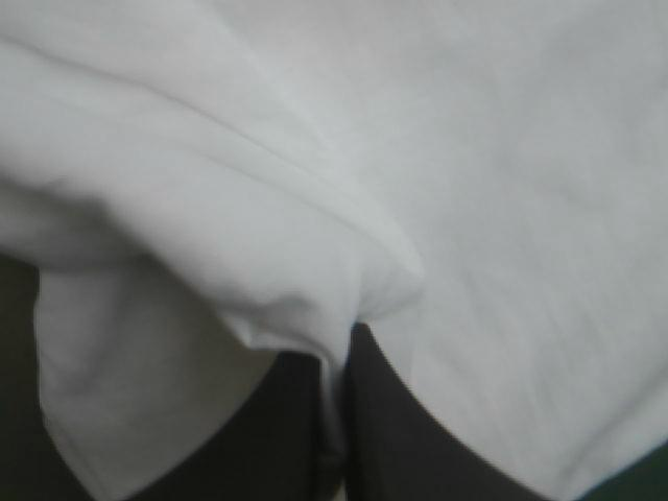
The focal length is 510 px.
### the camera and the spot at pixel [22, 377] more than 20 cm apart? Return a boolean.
false

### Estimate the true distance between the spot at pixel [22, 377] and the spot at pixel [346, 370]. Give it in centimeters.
Roughly 9.2 cm in a straight line.

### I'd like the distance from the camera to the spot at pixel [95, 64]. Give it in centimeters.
Around 12.0 cm.

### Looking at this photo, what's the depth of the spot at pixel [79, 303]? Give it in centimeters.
Around 13.2 cm.

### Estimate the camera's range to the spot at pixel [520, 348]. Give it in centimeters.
The depth is 15.8 cm.

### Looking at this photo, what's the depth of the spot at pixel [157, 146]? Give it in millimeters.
I'd estimate 121 mm.

